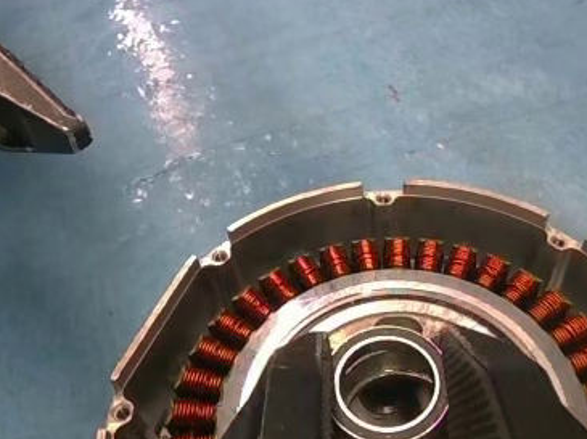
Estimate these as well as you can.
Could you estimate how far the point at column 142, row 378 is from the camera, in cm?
10.9

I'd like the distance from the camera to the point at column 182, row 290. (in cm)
11.9

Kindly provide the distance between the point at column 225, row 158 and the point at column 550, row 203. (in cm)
9.2

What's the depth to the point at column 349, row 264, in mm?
128

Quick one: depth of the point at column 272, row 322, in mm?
118

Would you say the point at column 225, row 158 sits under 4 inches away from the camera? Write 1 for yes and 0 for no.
0

